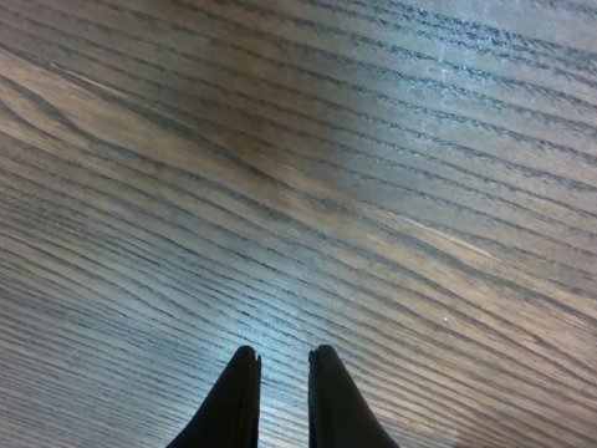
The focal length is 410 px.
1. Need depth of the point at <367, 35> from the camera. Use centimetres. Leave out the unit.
10.6
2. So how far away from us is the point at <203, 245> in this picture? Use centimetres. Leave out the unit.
12.6
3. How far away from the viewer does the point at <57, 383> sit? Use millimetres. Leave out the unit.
146
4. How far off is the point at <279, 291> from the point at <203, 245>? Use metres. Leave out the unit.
0.029
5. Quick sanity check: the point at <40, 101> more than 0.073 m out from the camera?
Yep.
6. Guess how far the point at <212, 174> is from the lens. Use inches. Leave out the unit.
4.7
